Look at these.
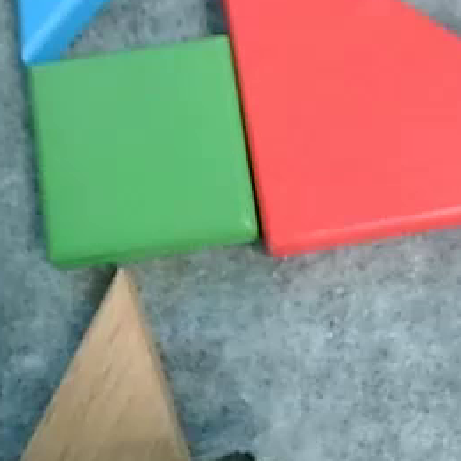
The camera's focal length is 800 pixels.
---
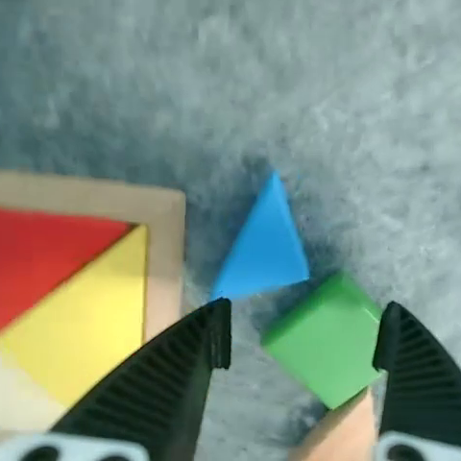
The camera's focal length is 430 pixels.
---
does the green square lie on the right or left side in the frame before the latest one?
left
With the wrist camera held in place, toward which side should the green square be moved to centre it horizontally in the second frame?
left
